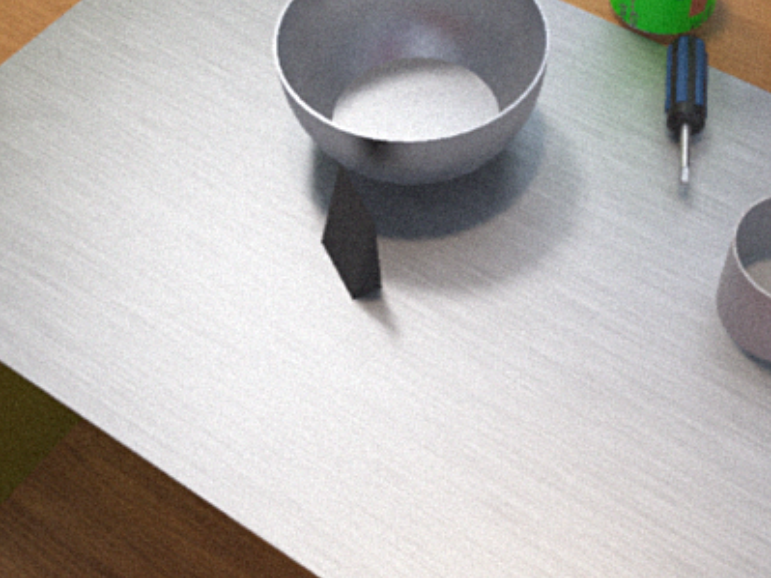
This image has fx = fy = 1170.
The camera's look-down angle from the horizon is 56 degrees.
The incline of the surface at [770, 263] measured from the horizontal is 0 degrees.
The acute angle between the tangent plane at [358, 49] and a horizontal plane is 54 degrees.
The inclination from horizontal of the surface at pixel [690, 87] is 6 degrees.
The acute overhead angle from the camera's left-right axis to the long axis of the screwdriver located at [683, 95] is 80 degrees.
